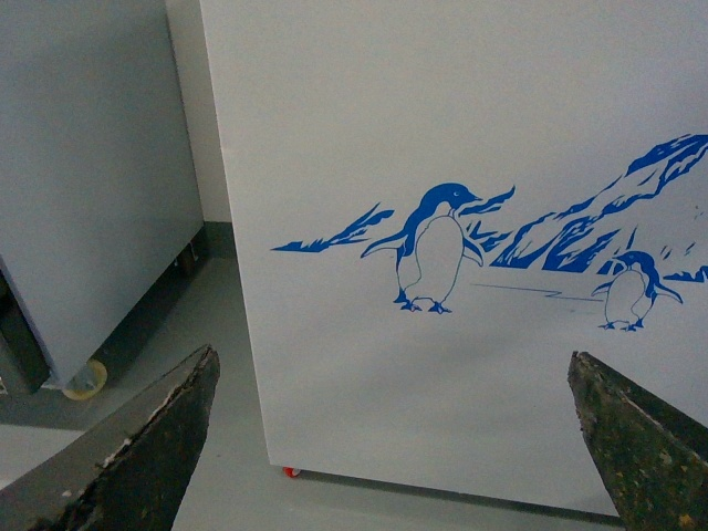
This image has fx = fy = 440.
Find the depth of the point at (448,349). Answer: around 431 millimeters
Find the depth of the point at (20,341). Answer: around 578 millimeters
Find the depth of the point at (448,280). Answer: around 390 millimeters
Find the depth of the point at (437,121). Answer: around 324 millimeters
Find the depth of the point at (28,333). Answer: around 588 millimeters
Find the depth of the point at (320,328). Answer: around 445 millimeters
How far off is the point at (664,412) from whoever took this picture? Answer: around 78 millimeters
